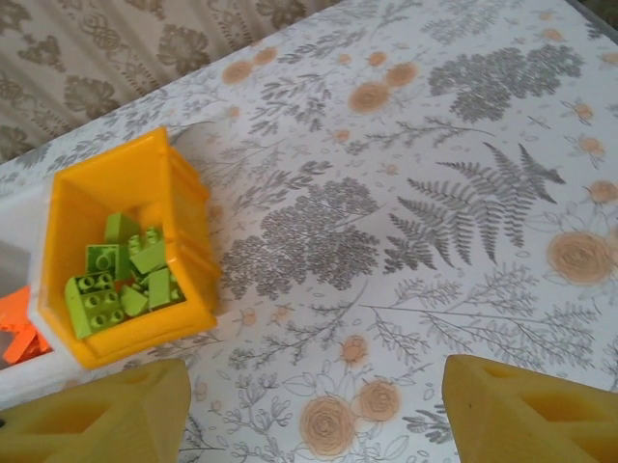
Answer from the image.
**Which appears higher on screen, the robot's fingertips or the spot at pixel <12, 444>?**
In the picture, the robot's fingertips appear higher than the spot at pixel <12, 444>.

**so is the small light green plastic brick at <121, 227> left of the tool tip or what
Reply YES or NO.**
YES

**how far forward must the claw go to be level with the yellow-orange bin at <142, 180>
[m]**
About 0.29 meters.

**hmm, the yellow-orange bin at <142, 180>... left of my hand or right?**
Left, as far as I can tell.

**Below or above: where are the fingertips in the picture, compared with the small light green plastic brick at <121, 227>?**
In the picture, the fingertips are below the small light green plastic brick at <121, 227>.

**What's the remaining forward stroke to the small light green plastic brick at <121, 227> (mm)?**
263 millimeters in the pointing direction.

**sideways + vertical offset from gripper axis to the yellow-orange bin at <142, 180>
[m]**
The sideways and vertical offset from the gripper's axis to the yellow-orange bin at <142, 180> is 0.17 meters left and 0.04 meters down.

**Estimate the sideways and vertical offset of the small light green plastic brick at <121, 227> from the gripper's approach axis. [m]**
Move the gripper 0.18 meters left and 0.08 meters down.

